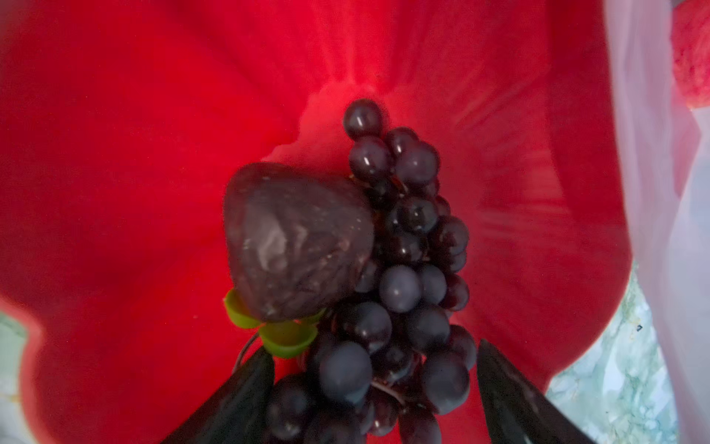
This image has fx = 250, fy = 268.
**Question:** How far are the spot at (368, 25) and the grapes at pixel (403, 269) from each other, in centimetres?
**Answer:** 9.5 centimetres

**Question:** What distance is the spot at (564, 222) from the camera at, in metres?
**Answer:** 0.138 metres

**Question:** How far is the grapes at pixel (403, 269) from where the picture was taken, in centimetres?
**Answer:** 10.0 centimetres

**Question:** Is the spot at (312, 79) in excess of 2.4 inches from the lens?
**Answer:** yes

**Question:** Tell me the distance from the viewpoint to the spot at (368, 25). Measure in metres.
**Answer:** 0.101 metres

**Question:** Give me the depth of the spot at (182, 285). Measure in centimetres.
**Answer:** 9.9 centimetres

